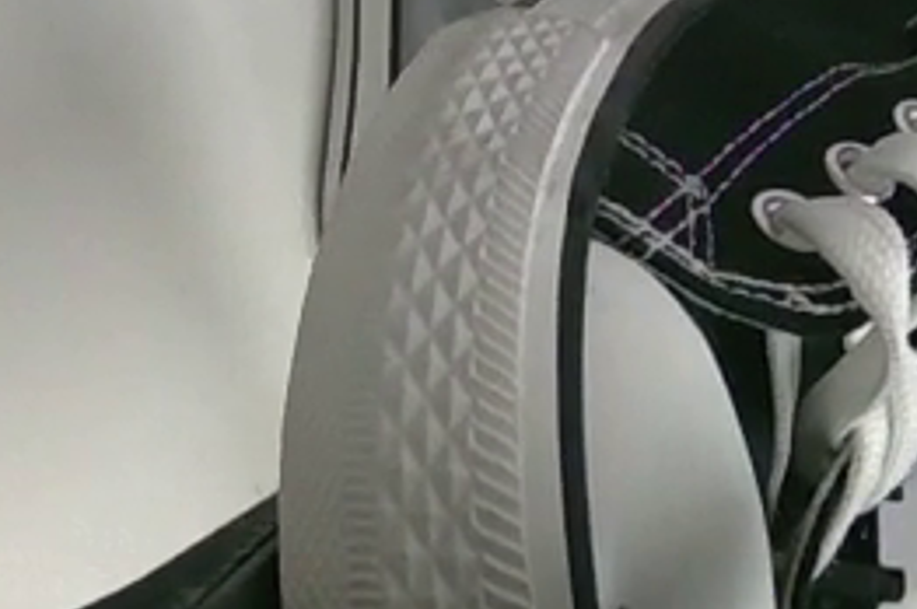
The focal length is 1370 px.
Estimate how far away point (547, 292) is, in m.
0.126
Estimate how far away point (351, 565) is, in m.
0.112
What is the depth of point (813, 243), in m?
0.151
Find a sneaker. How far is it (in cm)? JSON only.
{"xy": [596, 523], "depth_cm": 11.1}
